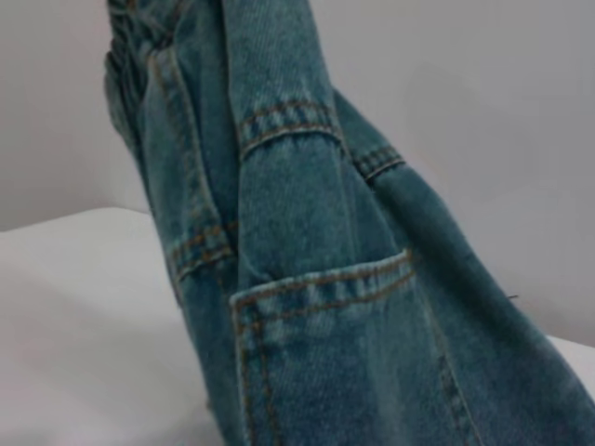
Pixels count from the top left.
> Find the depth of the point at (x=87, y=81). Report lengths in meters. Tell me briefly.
The depth is 0.669 m.
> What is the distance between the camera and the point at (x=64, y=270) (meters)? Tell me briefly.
Estimated at 0.547 m.
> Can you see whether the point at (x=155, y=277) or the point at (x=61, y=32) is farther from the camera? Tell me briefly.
I think the point at (x=61, y=32).
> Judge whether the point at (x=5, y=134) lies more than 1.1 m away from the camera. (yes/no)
no
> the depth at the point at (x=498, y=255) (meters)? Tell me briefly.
It's 0.397 m away.
